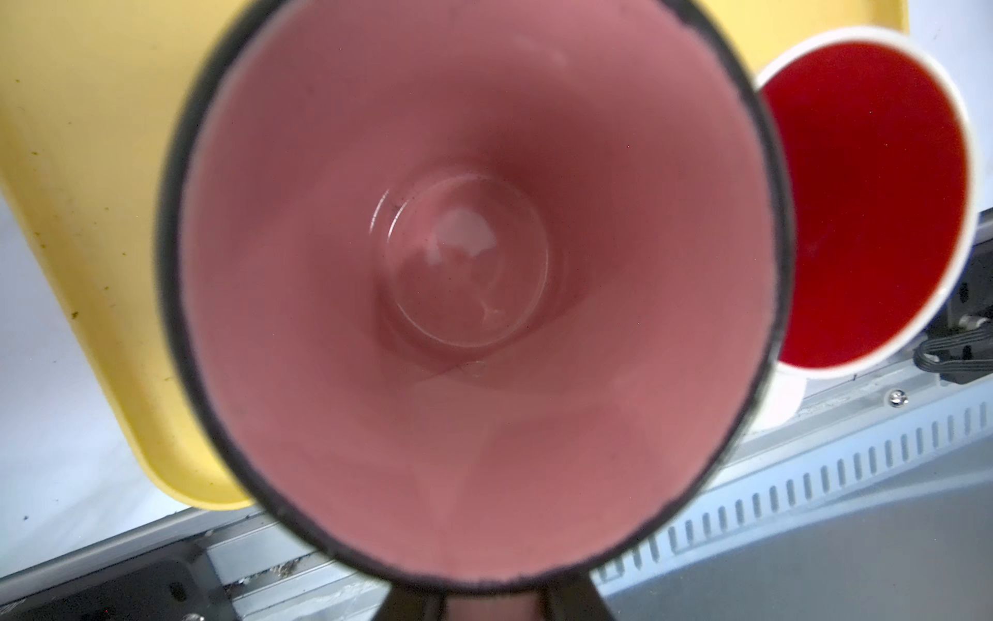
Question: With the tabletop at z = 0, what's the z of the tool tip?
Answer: The tips are 82mm up.

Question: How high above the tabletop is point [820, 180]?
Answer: It's 49mm up.

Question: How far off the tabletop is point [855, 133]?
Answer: Its height is 64mm.

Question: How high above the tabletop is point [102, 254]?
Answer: It's 0mm up.

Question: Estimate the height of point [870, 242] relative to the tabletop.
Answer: Its height is 66mm.

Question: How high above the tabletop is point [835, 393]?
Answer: It's 0mm up.

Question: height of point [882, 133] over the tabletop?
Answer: Its height is 70mm.

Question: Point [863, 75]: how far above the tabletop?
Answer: Its height is 76mm.

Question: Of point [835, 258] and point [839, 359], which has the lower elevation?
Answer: Point [835, 258] is lower.

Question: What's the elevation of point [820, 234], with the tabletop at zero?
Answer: Its height is 49mm.

